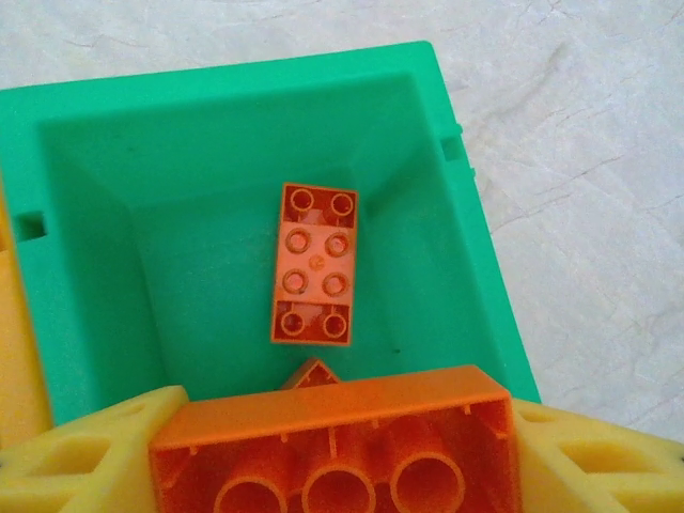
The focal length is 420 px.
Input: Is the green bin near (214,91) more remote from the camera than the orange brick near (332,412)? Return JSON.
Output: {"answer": true}
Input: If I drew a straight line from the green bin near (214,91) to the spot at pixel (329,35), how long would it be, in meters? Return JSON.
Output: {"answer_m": 0.119}
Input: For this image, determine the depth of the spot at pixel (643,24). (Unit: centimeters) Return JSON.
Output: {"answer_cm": 24.5}
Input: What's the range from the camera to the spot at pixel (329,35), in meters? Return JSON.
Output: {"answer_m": 0.205}
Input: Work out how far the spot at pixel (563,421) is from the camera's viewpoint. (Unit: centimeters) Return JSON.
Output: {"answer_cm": 7.4}
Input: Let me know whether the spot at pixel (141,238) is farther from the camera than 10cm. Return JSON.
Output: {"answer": true}
